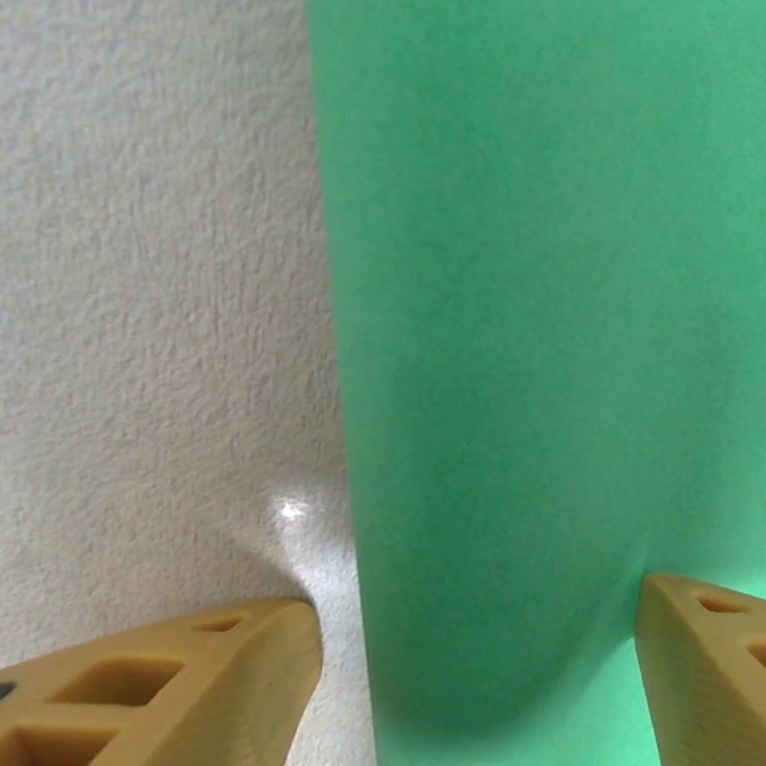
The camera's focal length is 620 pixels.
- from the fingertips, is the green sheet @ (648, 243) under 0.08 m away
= Yep
